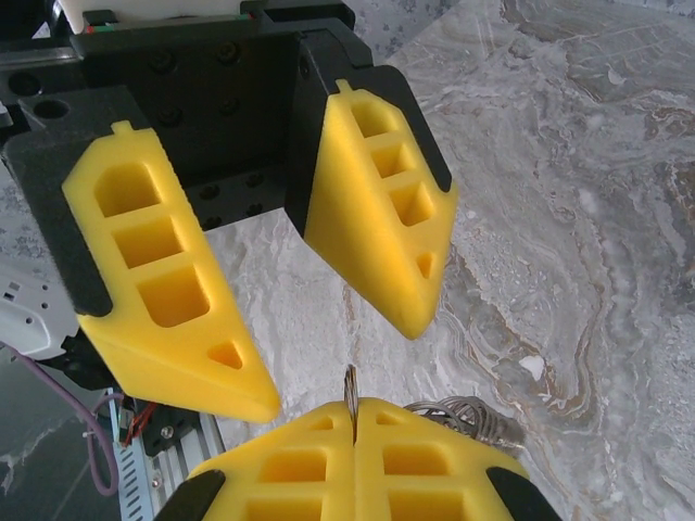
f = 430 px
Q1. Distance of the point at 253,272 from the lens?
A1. 567mm

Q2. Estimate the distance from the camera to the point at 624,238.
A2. 384mm

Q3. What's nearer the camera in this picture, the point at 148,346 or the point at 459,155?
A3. The point at 148,346

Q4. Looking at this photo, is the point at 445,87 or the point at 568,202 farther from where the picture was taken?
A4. The point at 445,87

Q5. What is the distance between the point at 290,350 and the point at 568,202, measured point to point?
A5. 333mm

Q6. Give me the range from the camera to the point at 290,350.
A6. 475mm

